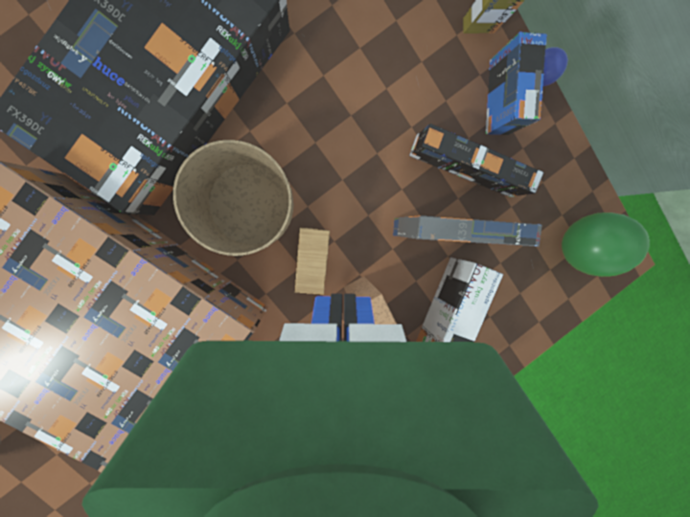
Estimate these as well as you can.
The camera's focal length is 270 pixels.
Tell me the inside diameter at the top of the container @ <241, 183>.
8.5 cm.

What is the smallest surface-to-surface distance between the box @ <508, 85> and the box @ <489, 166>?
2.9 cm.

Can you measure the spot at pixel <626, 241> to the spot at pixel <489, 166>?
14.5 cm.

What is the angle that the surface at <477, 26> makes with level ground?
90 degrees.

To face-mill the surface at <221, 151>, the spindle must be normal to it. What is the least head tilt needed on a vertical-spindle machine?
89 degrees.

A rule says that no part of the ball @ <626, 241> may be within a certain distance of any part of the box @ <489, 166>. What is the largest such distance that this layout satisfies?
6.5 cm.

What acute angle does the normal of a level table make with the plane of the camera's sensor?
81 degrees.

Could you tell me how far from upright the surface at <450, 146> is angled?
90 degrees.

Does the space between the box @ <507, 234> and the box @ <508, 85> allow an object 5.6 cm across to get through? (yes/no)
Yes.

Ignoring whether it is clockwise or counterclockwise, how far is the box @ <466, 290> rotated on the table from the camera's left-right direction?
69 degrees.

